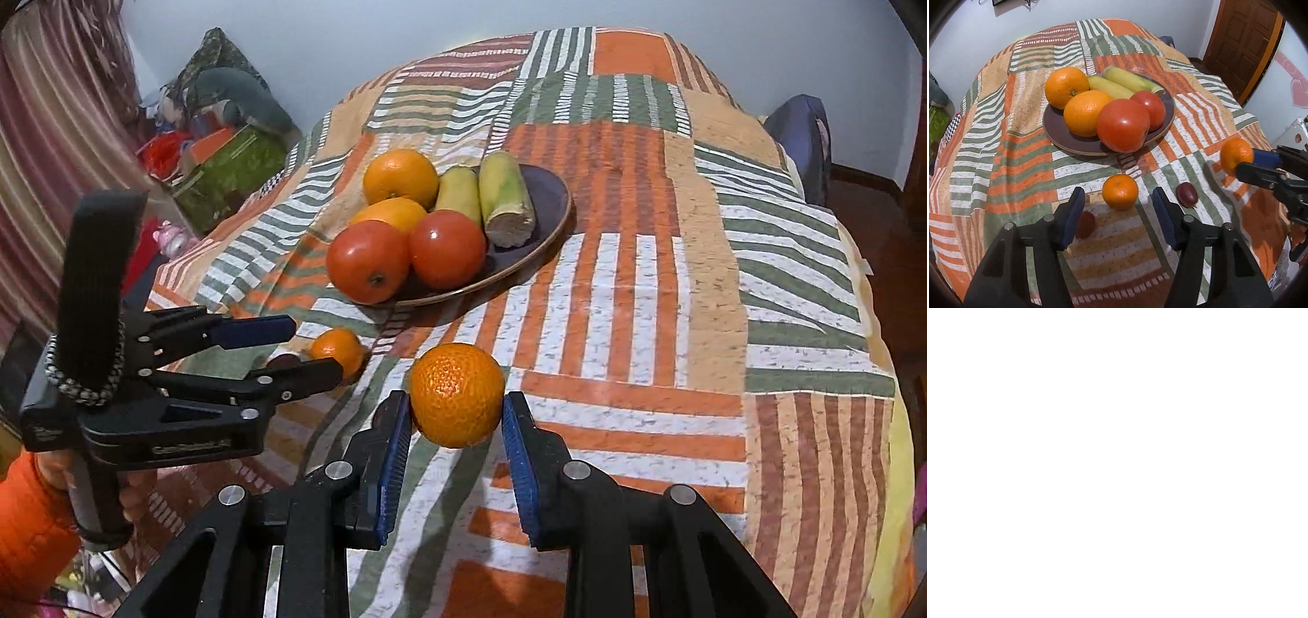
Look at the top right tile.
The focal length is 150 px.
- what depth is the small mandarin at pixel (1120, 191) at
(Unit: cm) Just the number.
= 13
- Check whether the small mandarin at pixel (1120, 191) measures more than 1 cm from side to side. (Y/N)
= Y
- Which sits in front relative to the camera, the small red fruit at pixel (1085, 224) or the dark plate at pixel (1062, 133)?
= small red fruit
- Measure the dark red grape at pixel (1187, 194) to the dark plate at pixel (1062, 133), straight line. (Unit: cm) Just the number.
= 16
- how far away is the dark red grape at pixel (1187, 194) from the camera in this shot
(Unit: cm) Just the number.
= 13
